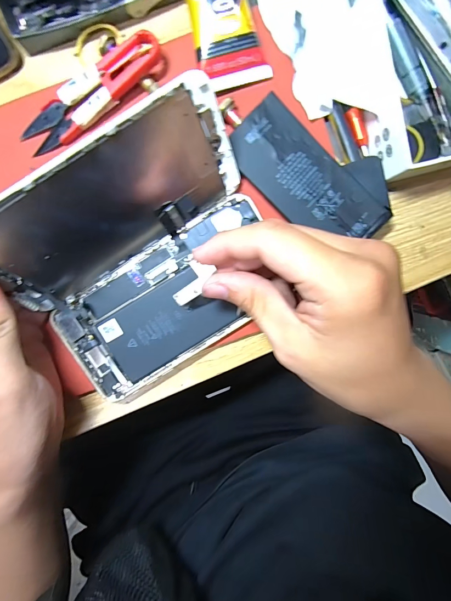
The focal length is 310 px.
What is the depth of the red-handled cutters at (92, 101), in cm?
18.6
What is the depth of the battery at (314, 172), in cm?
19.3
